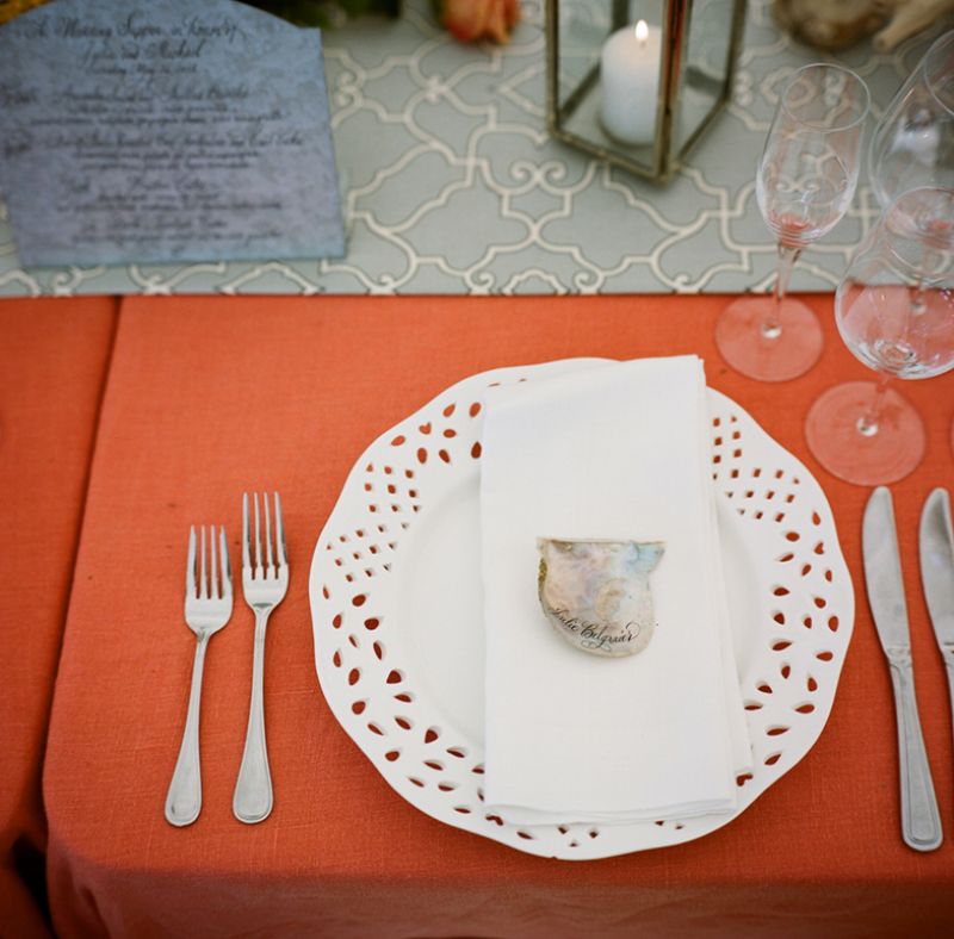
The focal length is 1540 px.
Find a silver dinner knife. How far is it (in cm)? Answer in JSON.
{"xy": [900, 669], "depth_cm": 87.9}
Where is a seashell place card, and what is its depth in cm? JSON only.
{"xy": [599, 592], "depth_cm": 85.4}
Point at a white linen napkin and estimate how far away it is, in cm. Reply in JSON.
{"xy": [567, 689], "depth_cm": 85.3}
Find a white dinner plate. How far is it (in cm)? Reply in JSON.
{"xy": [438, 611], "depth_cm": 89.5}
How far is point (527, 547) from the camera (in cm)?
89.7
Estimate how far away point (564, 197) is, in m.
1.122
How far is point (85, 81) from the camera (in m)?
1.010
